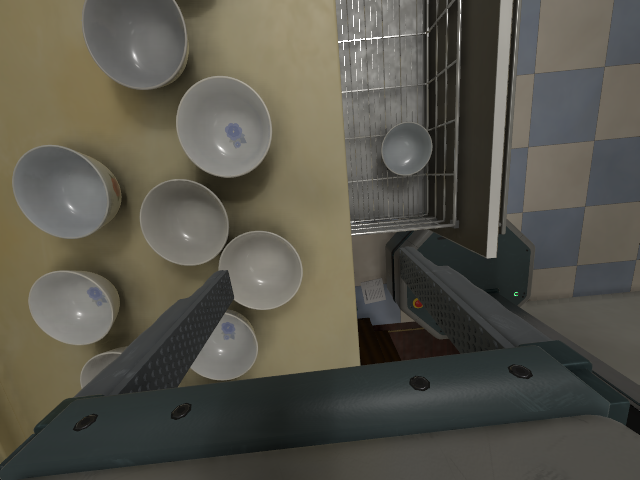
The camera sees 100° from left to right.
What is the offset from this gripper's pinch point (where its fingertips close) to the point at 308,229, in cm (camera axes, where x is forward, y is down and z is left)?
(19.7, -4.1, 1.3)

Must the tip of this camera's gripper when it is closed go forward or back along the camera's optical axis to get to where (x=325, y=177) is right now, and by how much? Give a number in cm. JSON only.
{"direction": "forward", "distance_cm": 17.9}

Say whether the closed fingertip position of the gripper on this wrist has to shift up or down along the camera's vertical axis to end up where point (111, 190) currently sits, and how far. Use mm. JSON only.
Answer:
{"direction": "up", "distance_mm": 87}

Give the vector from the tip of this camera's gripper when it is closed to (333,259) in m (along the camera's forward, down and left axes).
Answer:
(0.209, 0.004, -0.024)

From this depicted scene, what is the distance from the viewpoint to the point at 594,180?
1272 mm

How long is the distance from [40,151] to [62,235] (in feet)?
0.332

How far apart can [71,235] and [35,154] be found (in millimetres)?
101

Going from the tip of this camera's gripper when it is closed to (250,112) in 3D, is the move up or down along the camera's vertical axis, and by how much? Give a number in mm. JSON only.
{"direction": "up", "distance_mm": 189}

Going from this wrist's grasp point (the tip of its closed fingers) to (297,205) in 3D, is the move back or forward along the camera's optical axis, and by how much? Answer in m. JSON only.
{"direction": "forward", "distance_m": 0.188}

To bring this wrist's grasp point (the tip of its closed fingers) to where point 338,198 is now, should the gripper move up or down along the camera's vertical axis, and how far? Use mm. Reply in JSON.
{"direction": "up", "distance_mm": 86}

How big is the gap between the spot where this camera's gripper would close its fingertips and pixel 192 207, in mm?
257

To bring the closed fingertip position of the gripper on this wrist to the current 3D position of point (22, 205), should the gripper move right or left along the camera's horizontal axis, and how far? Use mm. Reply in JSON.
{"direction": "left", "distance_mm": 360}

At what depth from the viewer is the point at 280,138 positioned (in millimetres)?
373

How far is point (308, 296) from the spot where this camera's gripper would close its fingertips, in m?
0.232

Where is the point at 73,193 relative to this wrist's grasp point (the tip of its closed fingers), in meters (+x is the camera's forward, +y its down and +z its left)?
(0.166, -0.090, 0.336)

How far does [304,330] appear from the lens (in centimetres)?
44.4

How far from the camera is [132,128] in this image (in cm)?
36.7

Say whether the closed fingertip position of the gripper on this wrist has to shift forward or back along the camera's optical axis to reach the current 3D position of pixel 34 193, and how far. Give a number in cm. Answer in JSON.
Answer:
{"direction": "forward", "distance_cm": 13.7}

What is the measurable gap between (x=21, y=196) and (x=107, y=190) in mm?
109

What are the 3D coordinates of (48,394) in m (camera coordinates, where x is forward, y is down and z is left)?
(0.465, 0.265, 0.466)
